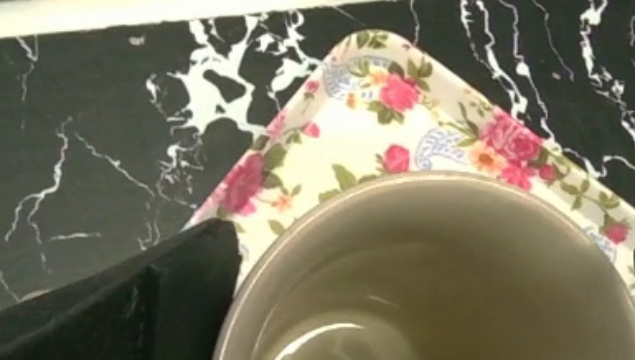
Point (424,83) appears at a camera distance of thirty-one centimetres.
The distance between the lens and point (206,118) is thirty centimetres.
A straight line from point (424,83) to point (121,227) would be thirteen centimetres long.
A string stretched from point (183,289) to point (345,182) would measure seventeen centimetres.
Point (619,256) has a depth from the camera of thirty-one centimetres.
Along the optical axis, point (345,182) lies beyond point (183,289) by seventeen centimetres.
